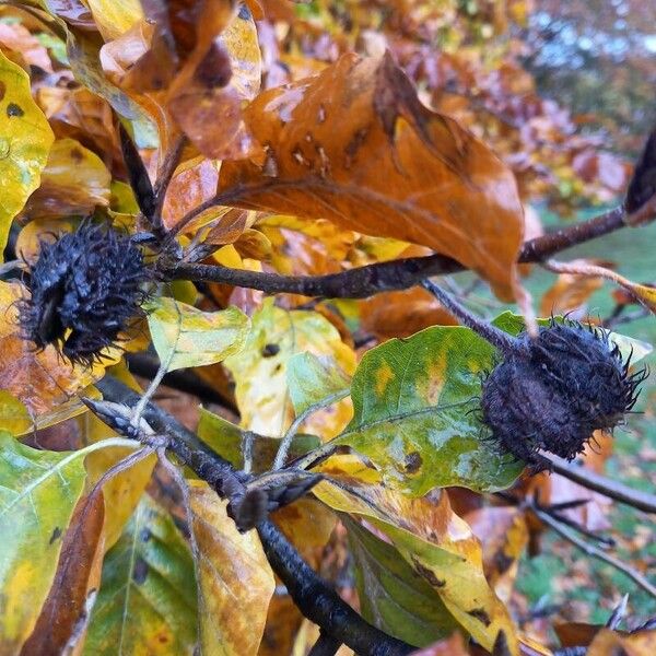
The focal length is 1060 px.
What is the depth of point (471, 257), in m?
0.134
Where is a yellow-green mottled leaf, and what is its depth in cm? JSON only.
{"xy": [431, 553], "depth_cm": 16.8}
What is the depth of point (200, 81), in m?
0.146
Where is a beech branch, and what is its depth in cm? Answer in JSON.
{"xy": [390, 268], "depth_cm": 14.5}
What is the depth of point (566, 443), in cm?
16.8
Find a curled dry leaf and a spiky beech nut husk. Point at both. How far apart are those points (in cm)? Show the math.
Curled dry leaf: pixel (379, 166), depth ≈ 14.6 cm
Spiky beech nut husk: pixel (558, 390), depth ≈ 16.8 cm
Offset across the image ≈ 4.4 cm
Depth offset = 16.8 - 14.6 = 2.2 cm
Distance = √(offset across the image² + depth offset²) = √(4.4² + 2.2²) = 4.9 cm
